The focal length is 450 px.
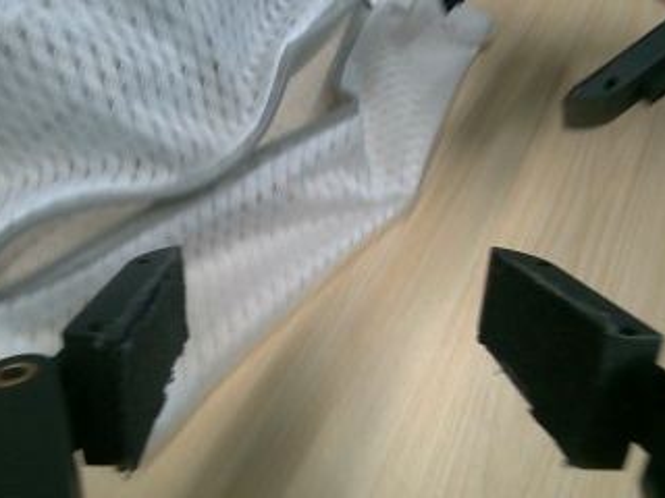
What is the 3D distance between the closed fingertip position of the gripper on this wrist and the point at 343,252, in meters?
0.062

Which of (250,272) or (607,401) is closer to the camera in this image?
(607,401)

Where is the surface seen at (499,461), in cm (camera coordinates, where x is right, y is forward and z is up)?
(5.5, 15.3, -7.0)

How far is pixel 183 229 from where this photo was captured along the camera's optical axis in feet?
0.515

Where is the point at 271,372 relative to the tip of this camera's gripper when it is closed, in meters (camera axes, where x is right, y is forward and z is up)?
(-0.021, 0.034, -0.033)

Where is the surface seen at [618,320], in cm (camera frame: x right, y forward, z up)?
(4.2, 7.0, -1.1)

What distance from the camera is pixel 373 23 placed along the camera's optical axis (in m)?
0.211

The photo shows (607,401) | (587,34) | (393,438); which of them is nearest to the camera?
(607,401)

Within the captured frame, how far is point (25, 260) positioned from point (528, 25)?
0.288 m

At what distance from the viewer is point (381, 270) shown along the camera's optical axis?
0.578 feet

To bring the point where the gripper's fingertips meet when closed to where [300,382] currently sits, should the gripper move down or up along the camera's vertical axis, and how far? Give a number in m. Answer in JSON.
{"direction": "down", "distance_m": 0.037}

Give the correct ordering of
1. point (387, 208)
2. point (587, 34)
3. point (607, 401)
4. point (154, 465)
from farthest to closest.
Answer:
point (587, 34)
point (387, 208)
point (154, 465)
point (607, 401)

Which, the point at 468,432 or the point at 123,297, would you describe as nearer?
the point at 123,297

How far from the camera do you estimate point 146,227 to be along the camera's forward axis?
0.150 metres

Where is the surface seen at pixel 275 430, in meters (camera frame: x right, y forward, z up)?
(-0.018, 0.140, -0.057)

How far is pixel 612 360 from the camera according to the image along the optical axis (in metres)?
0.066

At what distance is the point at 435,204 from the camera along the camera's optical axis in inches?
7.77

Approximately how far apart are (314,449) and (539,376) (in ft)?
0.280

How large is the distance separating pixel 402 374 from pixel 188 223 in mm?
92

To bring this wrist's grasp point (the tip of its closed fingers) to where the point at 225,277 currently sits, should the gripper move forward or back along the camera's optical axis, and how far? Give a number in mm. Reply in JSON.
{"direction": "forward", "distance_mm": 46}

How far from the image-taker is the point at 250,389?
0.144m

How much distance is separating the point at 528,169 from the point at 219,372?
6.65 inches

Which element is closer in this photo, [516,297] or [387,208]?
[516,297]

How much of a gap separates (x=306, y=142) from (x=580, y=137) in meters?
0.149

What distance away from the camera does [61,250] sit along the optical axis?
0.137 meters

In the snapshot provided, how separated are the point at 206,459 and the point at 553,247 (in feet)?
0.532

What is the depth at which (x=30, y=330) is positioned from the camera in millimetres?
134
